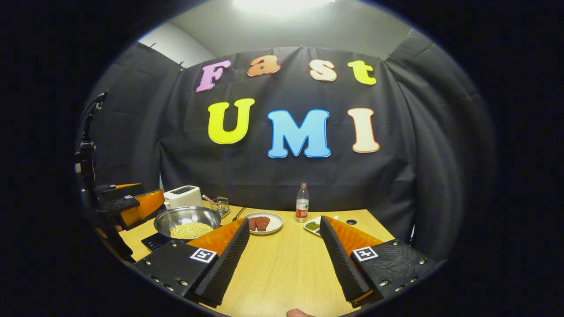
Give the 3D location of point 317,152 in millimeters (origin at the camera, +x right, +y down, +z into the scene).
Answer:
(194, -58, 758)

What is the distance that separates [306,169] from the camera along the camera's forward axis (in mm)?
772

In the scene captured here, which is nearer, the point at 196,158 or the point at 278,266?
the point at 278,266

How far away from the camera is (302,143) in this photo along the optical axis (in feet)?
2.529

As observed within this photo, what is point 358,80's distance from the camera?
0.708 m

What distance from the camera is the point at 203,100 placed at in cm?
82.2

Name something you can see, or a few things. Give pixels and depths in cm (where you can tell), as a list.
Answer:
- clear plastic bottle (301, 208)
- pot (187, 218): 44.6 cm
- white plate (275, 226): 58.3 cm

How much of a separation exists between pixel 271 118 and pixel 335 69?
624mm

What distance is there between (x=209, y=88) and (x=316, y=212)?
1206 mm

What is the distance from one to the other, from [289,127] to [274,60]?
66.2 centimetres

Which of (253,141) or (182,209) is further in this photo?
(253,141)

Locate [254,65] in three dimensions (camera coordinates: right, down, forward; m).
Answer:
(-0.220, -0.835, 0.828)

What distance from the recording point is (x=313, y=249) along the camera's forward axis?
0.411 meters

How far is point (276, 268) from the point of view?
0.320m

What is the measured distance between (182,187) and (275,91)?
33.76 inches

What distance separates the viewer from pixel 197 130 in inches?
32.55

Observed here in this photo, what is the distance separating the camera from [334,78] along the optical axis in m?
0.747

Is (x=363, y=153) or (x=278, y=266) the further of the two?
(x=363, y=153)
